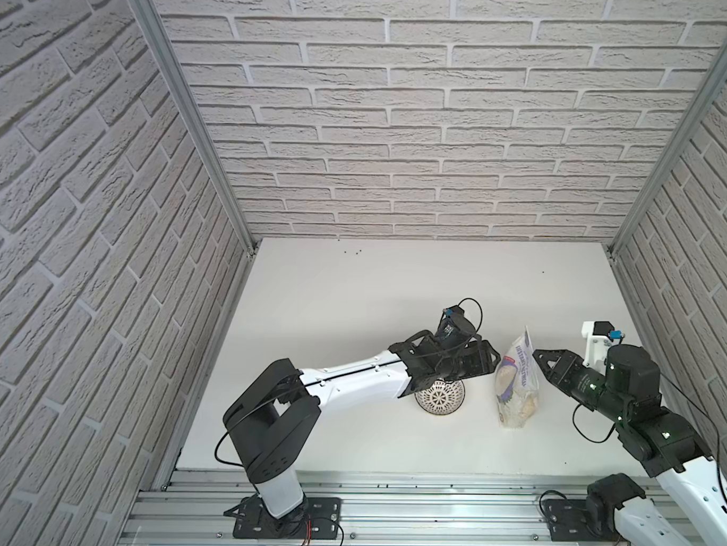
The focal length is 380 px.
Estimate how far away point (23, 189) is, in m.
0.526
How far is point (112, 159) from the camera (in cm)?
69.0
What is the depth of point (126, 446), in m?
0.737
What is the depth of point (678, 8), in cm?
76.3
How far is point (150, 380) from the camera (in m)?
0.802
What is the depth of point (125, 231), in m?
0.721
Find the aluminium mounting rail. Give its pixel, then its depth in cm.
(434, 519), 75.9 cm
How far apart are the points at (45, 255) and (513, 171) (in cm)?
98.4
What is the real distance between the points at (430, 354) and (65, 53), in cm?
74.2
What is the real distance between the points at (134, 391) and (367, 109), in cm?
78.2
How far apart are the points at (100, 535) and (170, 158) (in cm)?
75.0
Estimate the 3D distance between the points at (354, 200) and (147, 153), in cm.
50.7
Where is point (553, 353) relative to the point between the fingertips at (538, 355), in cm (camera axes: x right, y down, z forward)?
1.2, -1.4, -4.8
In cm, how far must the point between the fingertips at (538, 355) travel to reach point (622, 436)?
22.0
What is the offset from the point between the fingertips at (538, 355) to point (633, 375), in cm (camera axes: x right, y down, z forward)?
6.6, -1.2, -21.3
